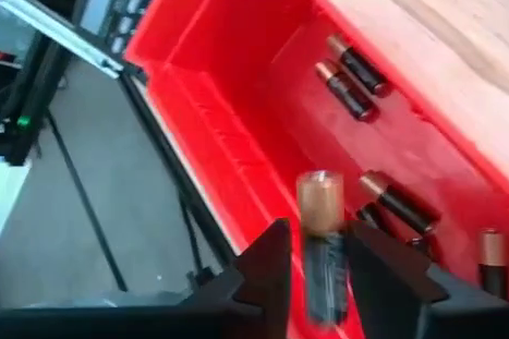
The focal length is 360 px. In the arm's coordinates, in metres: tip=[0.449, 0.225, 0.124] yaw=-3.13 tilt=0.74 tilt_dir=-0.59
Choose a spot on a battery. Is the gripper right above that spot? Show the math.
Battery: pixel (318, 212)
Where the gripper would land: (324, 232)
Error right in the image: about 0.002 m
Error up in the image: about 0.007 m
Image right, in the arm's axes = (cos(yaw), sin(yaw)) = (cos(-3.13), sin(-3.13)) = (-1.000, -0.012)
Image up, in the arm's axes = (-sin(yaw), cos(yaw)) = (0.012, -1.000)
Move = error right * image right + error up * image up = 0.002 * (-1.000, -0.012) + 0.007 * (0.012, -1.000) = (-0.002, -0.007) m
Goal = tip + move = (0.449, 0.225) + (-0.002, -0.007) = (0.447, 0.218) m
Length of the move = sqrt((-0.002)^2 + (-0.007)^2) = 0.007 m
Lined up (within 0.02 m)? 0.007 < 0.02, so yes
